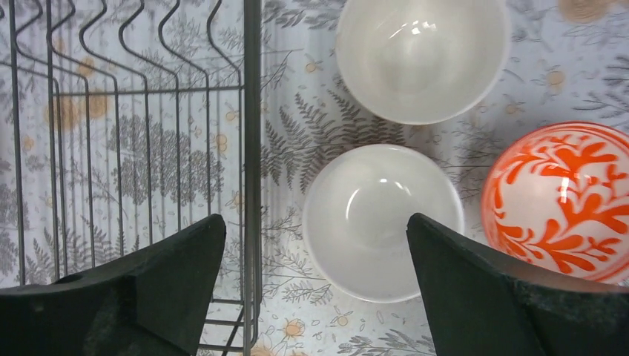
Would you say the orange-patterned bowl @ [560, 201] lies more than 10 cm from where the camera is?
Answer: Yes
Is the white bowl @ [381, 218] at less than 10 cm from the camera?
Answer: No
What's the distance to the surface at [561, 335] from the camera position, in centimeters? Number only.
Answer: 5.7
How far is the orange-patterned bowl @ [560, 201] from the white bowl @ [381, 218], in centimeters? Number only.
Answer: 14.2
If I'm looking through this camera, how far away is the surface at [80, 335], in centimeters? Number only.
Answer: 6.0
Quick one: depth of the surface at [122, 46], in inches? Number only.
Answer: 12.6
